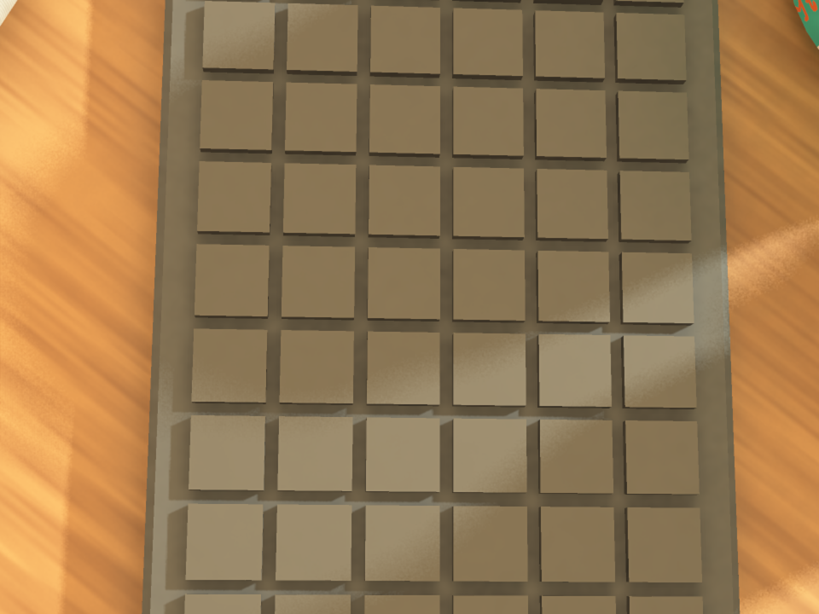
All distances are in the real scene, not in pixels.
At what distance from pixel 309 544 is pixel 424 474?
2.9 centimetres

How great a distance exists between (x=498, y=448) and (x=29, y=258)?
117mm

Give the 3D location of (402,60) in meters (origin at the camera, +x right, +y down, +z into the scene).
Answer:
(-0.002, -0.056, 0.336)

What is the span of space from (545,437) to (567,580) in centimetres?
3.1

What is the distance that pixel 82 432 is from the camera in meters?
0.33

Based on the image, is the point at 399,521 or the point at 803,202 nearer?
the point at 399,521

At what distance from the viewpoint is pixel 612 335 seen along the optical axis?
330 millimetres

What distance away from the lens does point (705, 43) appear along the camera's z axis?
344 millimetres

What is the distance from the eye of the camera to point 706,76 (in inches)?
13.49

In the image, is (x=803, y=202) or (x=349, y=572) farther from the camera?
(x=803, y=202)

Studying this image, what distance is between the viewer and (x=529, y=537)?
1.051 feet

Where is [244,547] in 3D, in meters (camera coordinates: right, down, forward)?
(-0.035, 0.051, 0.313)

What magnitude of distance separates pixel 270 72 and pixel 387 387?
3.05 inches

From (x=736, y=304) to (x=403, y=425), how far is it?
0.287 feet

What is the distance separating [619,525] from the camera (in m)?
0.32

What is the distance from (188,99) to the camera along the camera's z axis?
334 millimetres

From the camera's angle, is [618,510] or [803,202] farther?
[803,202]

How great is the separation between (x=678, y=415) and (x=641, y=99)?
73 millimetres

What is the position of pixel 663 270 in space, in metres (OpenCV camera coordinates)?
(0.057, -0.008, 0.330)

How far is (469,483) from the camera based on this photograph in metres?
0.32

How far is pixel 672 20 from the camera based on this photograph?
342mm
